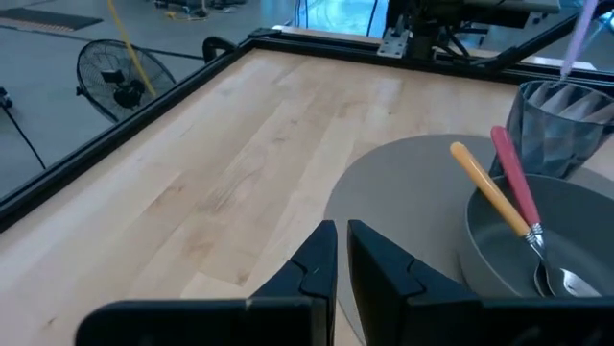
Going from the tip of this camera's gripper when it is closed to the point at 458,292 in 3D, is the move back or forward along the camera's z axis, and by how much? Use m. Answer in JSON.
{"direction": "back", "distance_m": 0.050}

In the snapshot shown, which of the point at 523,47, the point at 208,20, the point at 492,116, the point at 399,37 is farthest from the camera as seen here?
the point at 208,20

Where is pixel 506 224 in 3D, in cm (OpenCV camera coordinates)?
(19.4, 4.7, 30.5)

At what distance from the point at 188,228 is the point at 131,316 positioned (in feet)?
1.00

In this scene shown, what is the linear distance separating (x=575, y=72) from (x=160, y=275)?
77.3cm

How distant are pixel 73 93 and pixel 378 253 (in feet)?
10.24

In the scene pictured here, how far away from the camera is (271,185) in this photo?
36.9 centimetres

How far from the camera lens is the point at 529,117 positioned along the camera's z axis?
0.952 feet

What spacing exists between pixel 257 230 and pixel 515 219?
0.776ft

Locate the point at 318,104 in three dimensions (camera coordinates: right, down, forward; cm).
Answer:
(1.5, -12.0, 51.7)

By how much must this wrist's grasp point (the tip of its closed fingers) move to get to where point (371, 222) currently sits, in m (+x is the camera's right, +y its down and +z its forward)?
(0.055, 0.029, 0.217)

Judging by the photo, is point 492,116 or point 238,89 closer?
point 492,116

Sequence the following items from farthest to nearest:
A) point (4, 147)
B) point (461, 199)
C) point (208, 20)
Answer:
point (208, 20)
point (4, 147)
point (461, 199)

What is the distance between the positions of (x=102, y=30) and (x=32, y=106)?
1.69 meters

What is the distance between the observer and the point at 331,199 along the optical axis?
35.1 cm

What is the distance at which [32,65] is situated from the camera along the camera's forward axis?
284.9cm

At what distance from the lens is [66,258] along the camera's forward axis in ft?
0.96

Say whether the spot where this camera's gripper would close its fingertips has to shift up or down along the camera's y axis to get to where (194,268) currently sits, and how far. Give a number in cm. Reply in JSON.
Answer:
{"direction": "down", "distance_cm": 6.5}

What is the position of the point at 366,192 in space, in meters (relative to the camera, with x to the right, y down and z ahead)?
(0.066, 0.018, 0.359)

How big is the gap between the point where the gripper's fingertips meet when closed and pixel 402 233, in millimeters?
225

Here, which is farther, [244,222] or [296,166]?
[296,166]

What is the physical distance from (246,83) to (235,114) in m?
0.11

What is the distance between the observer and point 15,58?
295.7 centimetres

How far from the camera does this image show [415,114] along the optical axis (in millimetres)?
494

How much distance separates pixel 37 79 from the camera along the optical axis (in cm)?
264.6

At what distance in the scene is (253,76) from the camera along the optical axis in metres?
0.60
